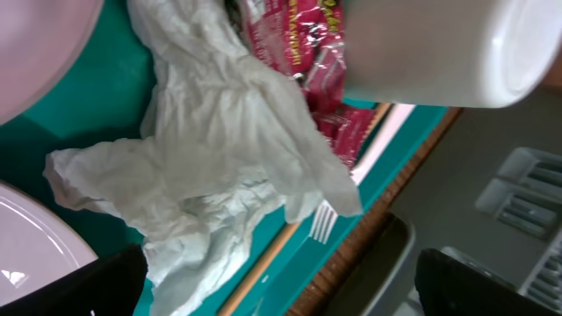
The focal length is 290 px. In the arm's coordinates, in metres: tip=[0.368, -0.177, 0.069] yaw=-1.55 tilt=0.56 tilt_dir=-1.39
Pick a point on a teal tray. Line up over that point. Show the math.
Teal tray: at (89, 113)
Going straight down, the gripper lands at: (208, 180)
Gap right in the picture ≈ -0.046 m
Gap up in the picture ≈ 0.040 m
Picture right, in the arm's axes = (cos(yaw), sin(yaw)) = (cos(-1.55), sin(-1.55)) = (0.021, -1.000)
Picture up, in the arm's axes = (-sin(yaw), cos(yaw)) = (1.000, 0.021)
Move = gap right × picture right + gap up × picture up = -0.046 × (0.021, -1.000) + 0.040 × (1.000, 0.021) = (0.039, 0.047) m
New position = tip + move = (0.368, -0.177) + (0.039, 0.047) = (0.407, -0.130) m
Distance to move = √(0.039² + 0.047²) = 0.061 m
Lined up to begin with (within 0.02 m)? 0.061 ≥ 0.02, so no
